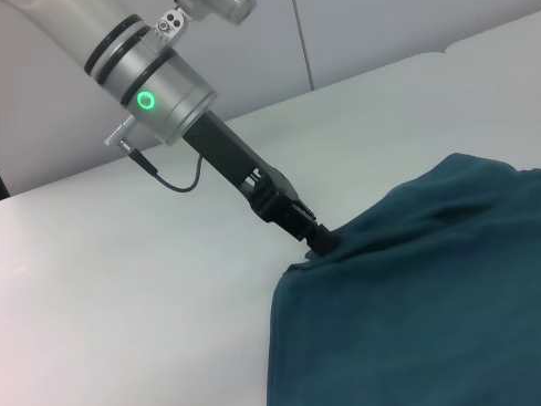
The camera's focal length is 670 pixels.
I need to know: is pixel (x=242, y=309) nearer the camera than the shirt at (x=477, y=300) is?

No

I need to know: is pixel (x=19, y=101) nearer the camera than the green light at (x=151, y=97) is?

No

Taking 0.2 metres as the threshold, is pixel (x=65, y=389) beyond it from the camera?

Yes

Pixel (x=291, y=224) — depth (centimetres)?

50 centimetres

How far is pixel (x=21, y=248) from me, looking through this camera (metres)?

0.68 metres

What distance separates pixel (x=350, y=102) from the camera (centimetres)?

78 centimetres

